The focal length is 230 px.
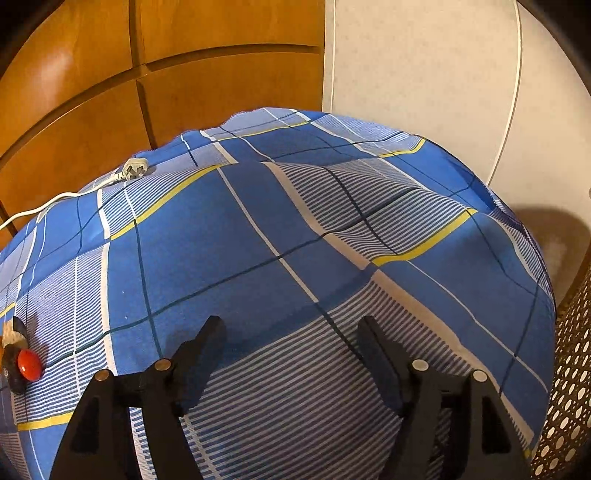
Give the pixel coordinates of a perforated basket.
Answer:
[569, 388]

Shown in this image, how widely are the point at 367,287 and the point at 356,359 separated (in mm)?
44

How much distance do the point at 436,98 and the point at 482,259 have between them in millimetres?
295

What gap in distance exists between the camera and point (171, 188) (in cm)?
18.4

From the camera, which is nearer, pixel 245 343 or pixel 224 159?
pixel 245 343

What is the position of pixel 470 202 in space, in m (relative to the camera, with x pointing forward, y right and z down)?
(0.219, 0.232, -0.071)

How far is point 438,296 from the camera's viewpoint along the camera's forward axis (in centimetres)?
11.1

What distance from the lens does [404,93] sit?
0.955ft

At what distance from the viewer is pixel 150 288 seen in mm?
137

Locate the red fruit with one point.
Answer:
(28, 364)

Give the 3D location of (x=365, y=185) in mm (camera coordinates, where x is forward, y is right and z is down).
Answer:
(174, 62, -59)

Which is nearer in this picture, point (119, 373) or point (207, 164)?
point (119, 373)

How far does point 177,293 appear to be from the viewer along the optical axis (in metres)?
0.135

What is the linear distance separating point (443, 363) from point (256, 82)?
1.654ft

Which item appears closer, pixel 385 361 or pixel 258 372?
pixel 385 361

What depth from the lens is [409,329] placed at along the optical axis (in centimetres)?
10.3

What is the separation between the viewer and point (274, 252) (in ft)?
0.521

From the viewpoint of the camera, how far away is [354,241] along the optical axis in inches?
6.35

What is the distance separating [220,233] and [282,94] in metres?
0.409
